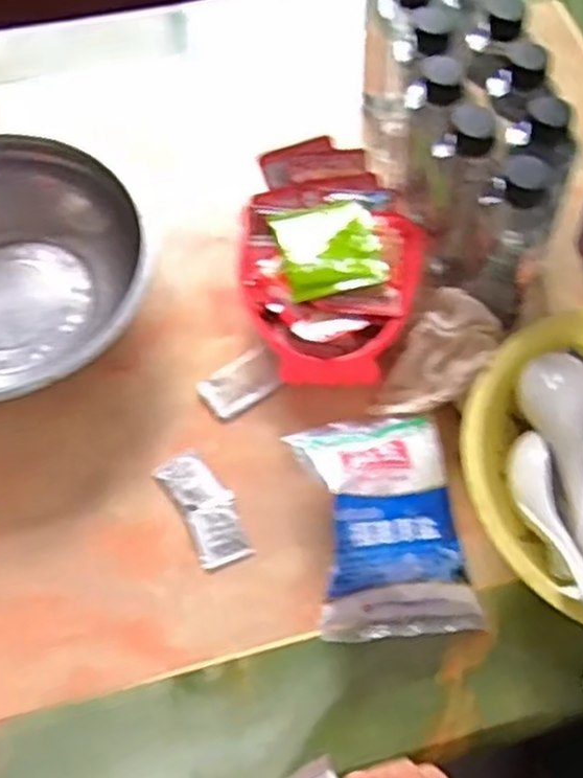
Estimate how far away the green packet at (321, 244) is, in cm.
64.9
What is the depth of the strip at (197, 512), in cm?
59.9
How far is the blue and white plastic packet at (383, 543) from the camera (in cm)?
57.4
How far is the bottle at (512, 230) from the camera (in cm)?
60.4
